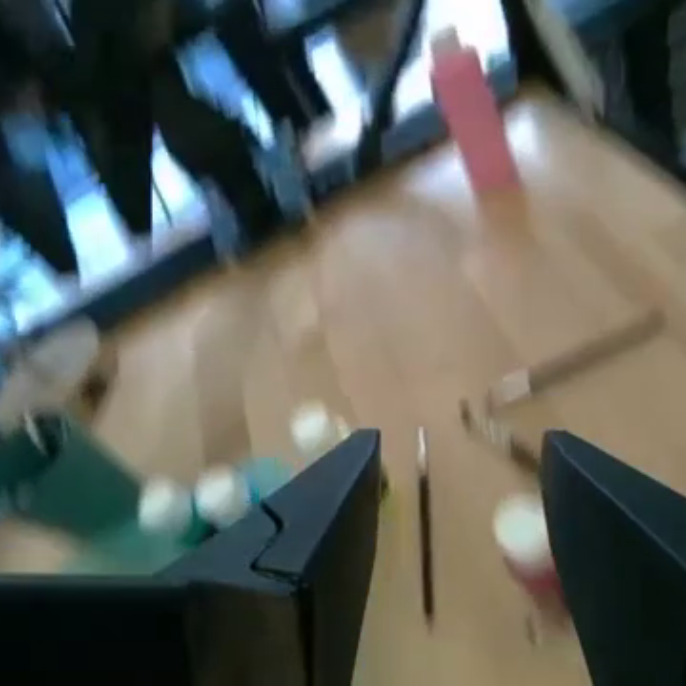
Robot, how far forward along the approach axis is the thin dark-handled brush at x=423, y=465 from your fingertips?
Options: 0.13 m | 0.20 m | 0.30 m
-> 0.30 m
